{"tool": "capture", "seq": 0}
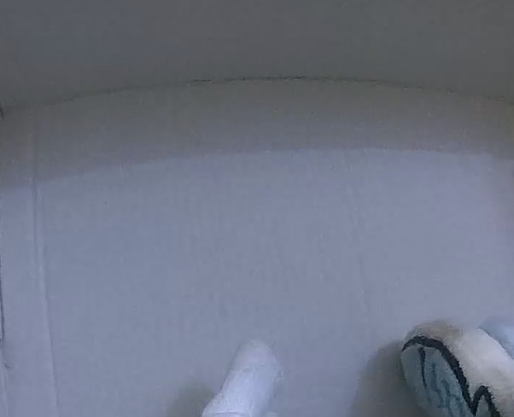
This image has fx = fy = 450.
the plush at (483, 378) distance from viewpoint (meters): 0.12
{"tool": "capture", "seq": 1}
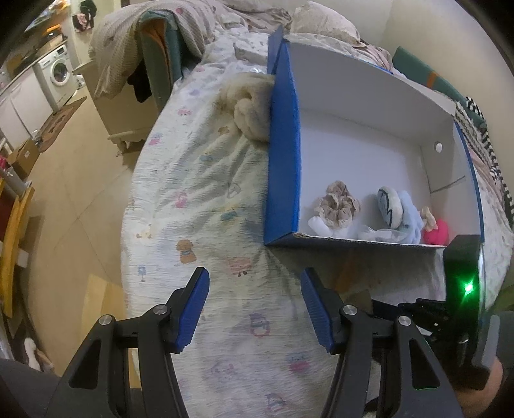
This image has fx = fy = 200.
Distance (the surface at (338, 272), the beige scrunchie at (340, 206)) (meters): 0.08
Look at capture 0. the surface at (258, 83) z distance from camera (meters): 0.20
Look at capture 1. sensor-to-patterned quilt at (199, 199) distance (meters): 0.24
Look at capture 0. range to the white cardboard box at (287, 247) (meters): 0.18
